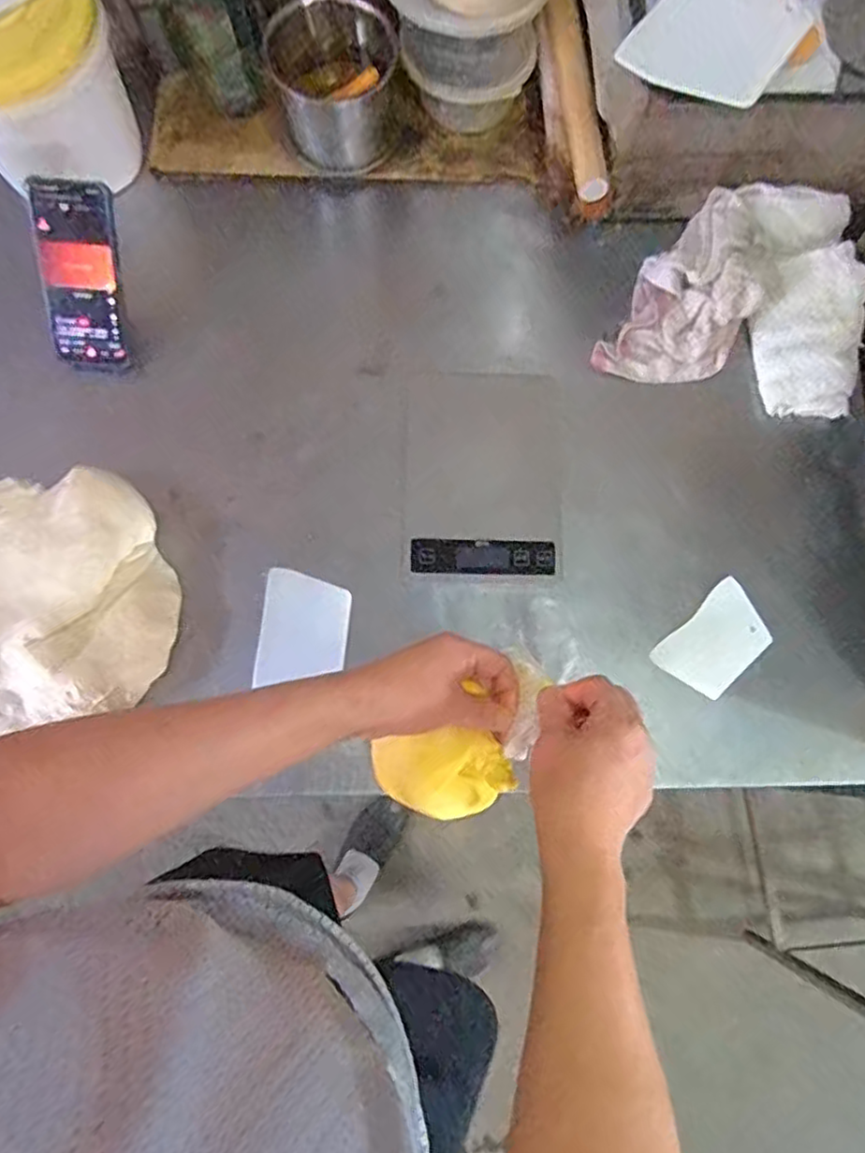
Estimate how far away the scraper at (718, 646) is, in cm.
68.2
